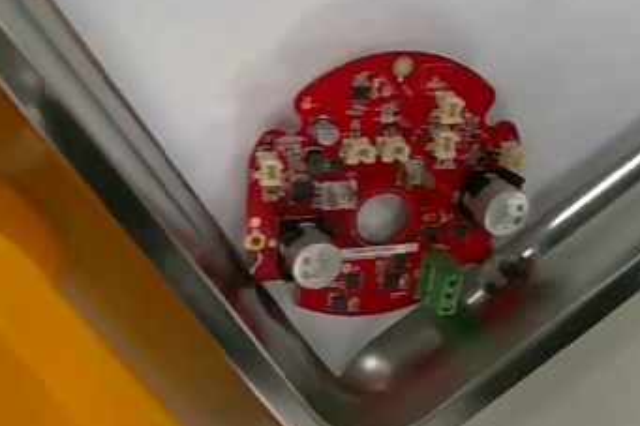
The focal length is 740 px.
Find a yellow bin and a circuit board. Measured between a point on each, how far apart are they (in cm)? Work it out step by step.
Yellow bin: pixel (29, 417), depth ≈ 24.0 cm
Circuit board: pixel (383, 188), depth ≈ 23.2 cm
Offset in the image plane ≈ 13.6 cm
Depth offset = 24.0 − 23.2 = 0.8 cm
Distance = √(offset in the image plane² + depth offset²) = √(13.6² + 0.8²) = 13.6 cm
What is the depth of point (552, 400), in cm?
28.2
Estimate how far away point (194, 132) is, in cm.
22.5
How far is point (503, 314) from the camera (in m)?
0.245
